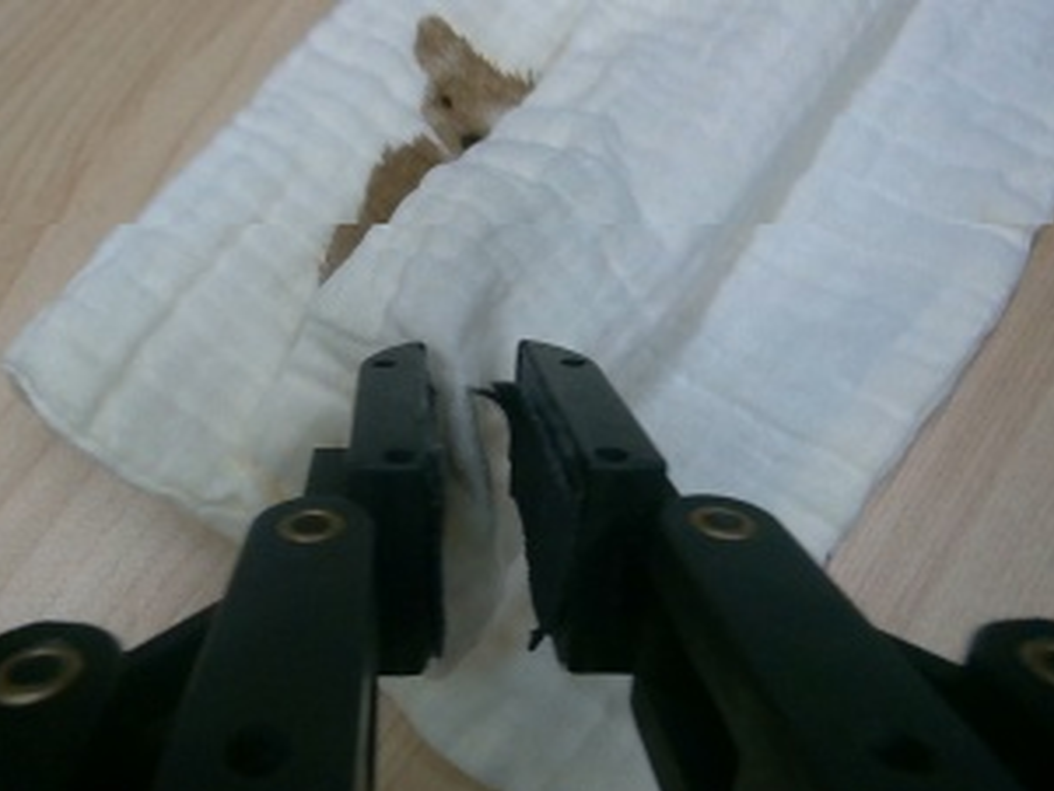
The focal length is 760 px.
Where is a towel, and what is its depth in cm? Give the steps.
Position in the image: (758, 194)
Edge pixels: (283, 61), (902, 452)
Apparent span = √((902 − 283)² + (452 − 61)²) = 732 px
Real span ≈ 13.9 cm
Depth = focal length × real span / apparent span = 760 × 13.9 / 732 = 14.4 cm
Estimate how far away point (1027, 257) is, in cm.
14.4
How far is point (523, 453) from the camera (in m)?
0.10
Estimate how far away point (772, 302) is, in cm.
14.1
